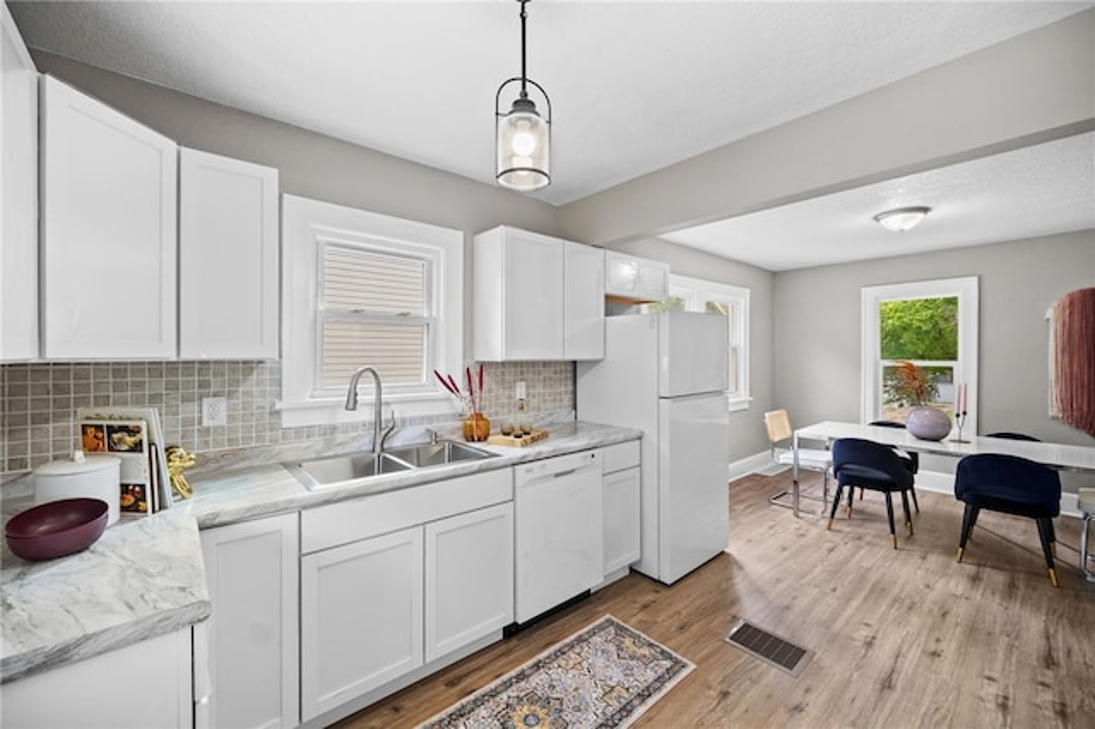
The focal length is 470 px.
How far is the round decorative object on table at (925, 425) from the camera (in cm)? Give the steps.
Endpoints: (905, 423), (952, 423)
Physical span ≈ 35.7 cm
Span in pixels = 952 − 905 = 47 px
Distance from the camera = focal length × physical span / span in pixels = 470 × 35.7 / 47 = 357.0 cm
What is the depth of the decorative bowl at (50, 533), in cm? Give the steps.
Endpoints: (5, 540), (108, 519)
Physical span ≈ 27.5 cm
Span in pixels = √((108 − 5)² + (540 − 519)²) = 105 px
Distance from the camera = focal length × physical span / span in pixels = 470 × 27.5 / 105 = 123.1 cm
